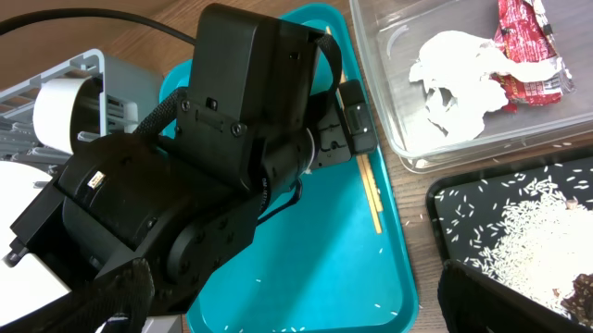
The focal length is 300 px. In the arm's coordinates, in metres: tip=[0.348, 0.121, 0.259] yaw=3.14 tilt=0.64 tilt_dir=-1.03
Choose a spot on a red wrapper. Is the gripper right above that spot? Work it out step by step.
Red wrapper: at (523, 38)
Going straight down, the gripper lands at: (378, 219)
Offset right in the picture ~ 0.140 m
Offset up in the picture ~ 0.173 m
Picture right, in the arm's axes = (cos(yaw), sin(yaw)) = (cos(3.14), sin(3.14)) = (-1.000, 0.002)
Picture up, in the arm's axes = (-sin(yaw), cos(yaw)) = (-0.002, -1.000)
Move = offset right * picture right + offset up * picture up = 0.140 * (-1.000, 0.002) + 0.173 * (-0.002, -1.000) = (-0.140, -0.173) m
Goal = tip + move = (0.348, 0.121) + (-0.140, -0.173) = (0.208, -0.052) m
Distance to move = sqrt((-0.140)**2 + (-0.173)**2) = 0.223 m
Lined up (within 0.02 m)? 0.223 >= 0.02, so no
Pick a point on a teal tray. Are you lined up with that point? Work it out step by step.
Teal tray: at (320, 277)
Going straight down, the gripper lands at: (378, 219)
Offset right in the picture ~ -0.070 m
Offset up in the picture ~ -0.072 m
Picture right, in the arm's axes = (cos(yaw), sin(yaw)) = (cos(3.14), sin(3.14)) = (-1.000, 0.002)
Picture up, in the arm's axes = (-sin(yaw), cos(yaw)) = (-0.002, -1.000)
Move = offset right * picture right + offset up * picture up = -0.070 * (-1.000, 0.002) + (-0.072) * (-0.002, -1.000) = (0.070, 0.072) m
Goal = tip + move = (0.348, 0.121) + (0.070, 0.072) = (0.418, 0.193) m
Distance to move = sqrt(0.070**2 + 0.072**2) = 0.100 m
Lined up (within 0.02 m)? 0.100 >= 0.02, so no
